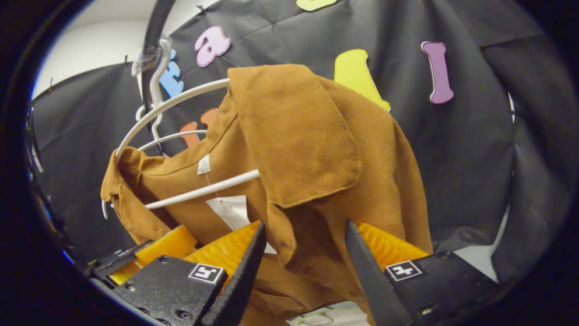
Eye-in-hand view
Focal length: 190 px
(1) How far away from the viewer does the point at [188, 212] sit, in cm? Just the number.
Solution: 19.0
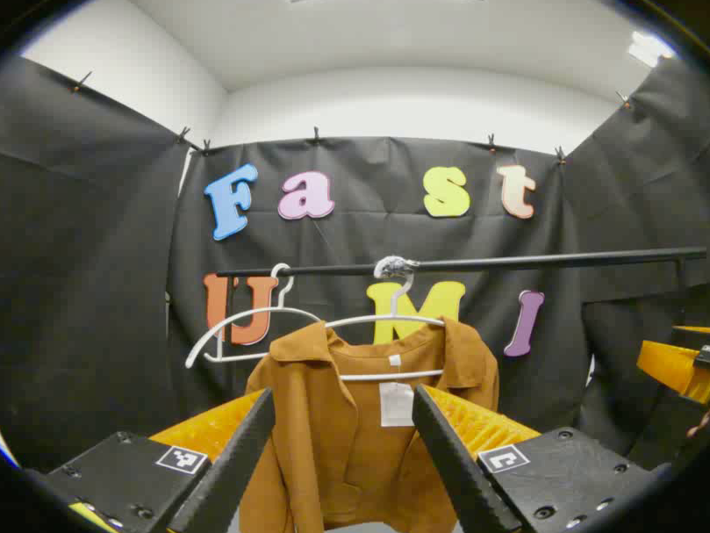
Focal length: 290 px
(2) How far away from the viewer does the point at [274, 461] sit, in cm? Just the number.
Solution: 29.4
